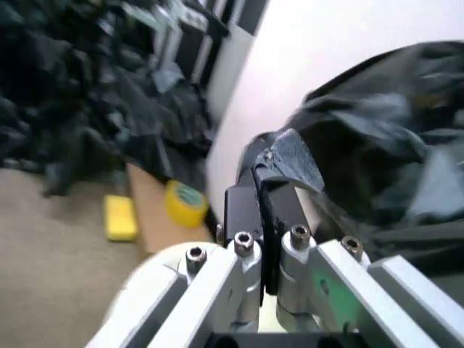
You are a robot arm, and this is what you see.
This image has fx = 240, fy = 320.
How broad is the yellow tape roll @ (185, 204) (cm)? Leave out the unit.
12.0

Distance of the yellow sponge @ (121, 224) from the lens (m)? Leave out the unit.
0.619

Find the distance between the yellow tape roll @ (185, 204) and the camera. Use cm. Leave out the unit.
69.2

